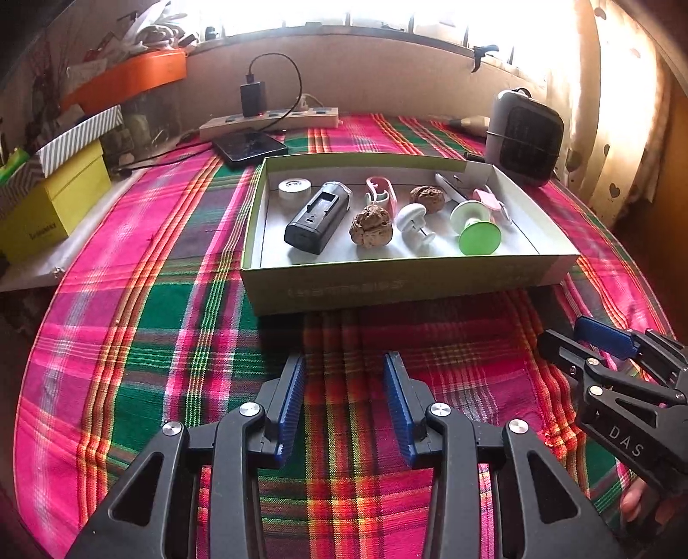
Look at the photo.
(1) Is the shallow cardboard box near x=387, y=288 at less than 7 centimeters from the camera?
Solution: no
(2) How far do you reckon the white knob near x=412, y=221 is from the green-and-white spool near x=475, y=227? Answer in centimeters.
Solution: 4.6 centimeters
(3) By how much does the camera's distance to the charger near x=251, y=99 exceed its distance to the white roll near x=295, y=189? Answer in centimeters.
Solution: 15.5 centimeters
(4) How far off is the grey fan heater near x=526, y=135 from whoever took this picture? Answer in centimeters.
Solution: 24.7 centimeters
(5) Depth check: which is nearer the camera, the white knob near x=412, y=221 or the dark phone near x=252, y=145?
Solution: the white knob
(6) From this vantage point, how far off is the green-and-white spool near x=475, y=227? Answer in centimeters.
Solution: 16.6 centimeters
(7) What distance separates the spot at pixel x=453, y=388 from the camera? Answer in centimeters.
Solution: 12.1 centimeters
